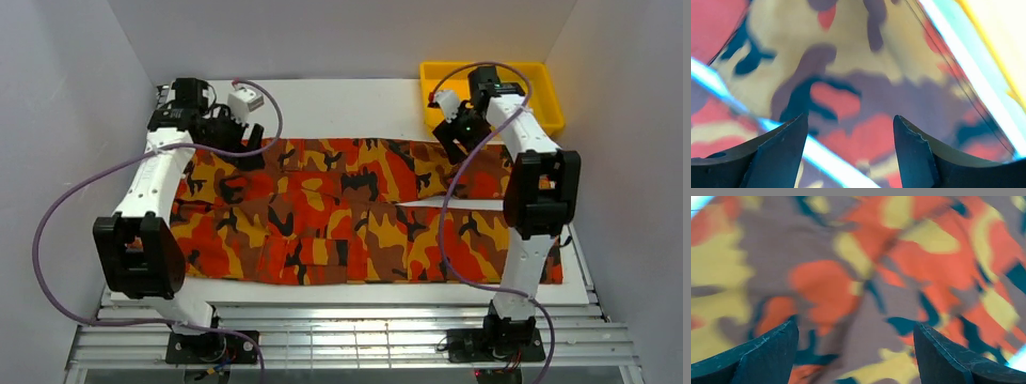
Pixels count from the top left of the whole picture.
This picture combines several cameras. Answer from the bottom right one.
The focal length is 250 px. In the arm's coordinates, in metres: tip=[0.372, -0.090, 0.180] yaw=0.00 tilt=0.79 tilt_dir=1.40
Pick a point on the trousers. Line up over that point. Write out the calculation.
Trousers: at (874, 273)
Spot straight below the gripper: (840, 300)
Error right in the picture ≈ 0.043 m
Error up in the picture ≈ 0.032 m
Picture right, in the arm's axes = (cos(yaw), sin(yaw)) = (cos(0.00), sin(0.00)) = (1.000, 0.000)
Picture up, in the arm's axes = (-sin(yaw), cos(yaw)) = (0.000, 1.000)
Move = error right * picture right + error up * picture up = 0.043 * (1.000, 0.000) + 0.032 * (0.000, 1.000) = (0.043, 0.032) m
Goal = tip + move = (0.372, -0.090) + (0.043, 0.032) = (0.415, -0.058) m
Length of the move = sqrt(0.043^2 + 0.032^2) = 0.054 m
Lined up already (within 0.02 m)? 0.054 >= 0.02, so no
